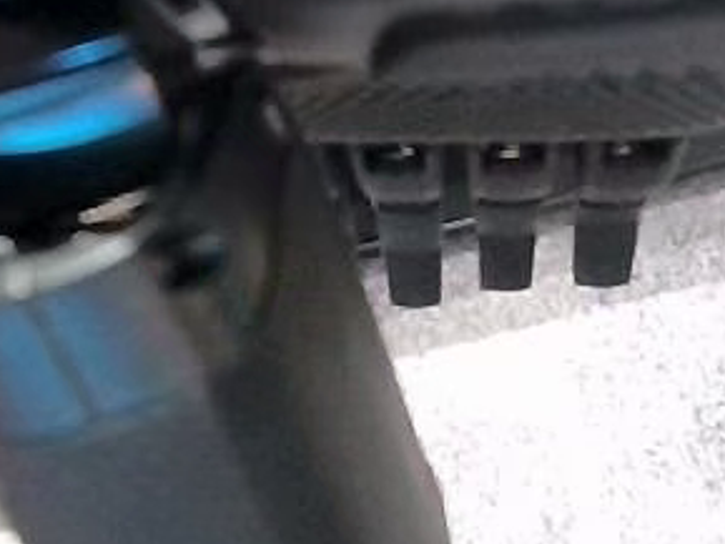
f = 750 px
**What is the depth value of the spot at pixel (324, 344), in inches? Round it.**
Approximately 3 inches.

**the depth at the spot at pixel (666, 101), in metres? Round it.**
Approximately 0.07 metres.

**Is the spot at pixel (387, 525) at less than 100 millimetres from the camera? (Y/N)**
Y.

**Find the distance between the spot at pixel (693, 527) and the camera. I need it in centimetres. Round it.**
Approximately 39 centimetres.

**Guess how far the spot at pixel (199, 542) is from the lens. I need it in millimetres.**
Approximately 66 millimetres.

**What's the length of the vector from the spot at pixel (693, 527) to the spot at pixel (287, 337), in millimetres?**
Approximately 399 millimetres.

